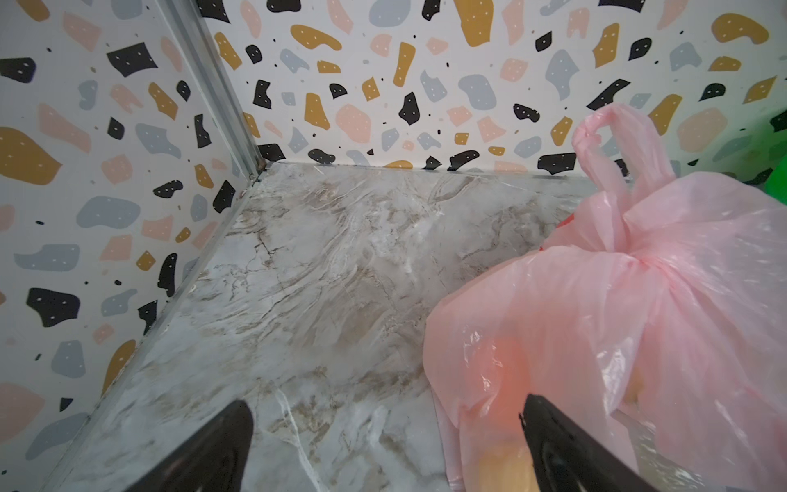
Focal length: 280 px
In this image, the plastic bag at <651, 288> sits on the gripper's right.
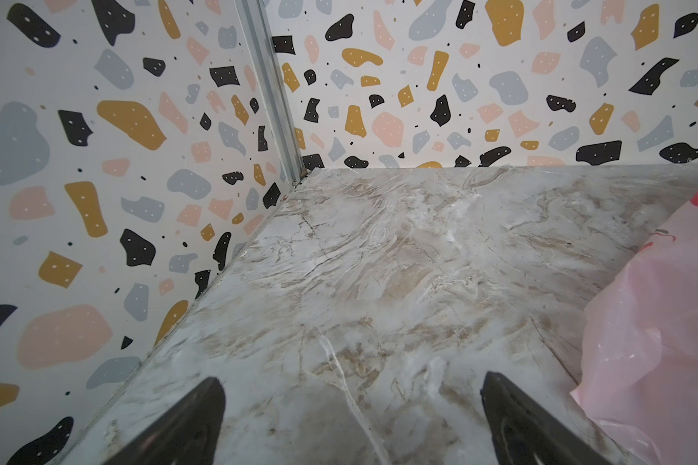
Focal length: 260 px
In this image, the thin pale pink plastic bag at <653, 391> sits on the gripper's right.
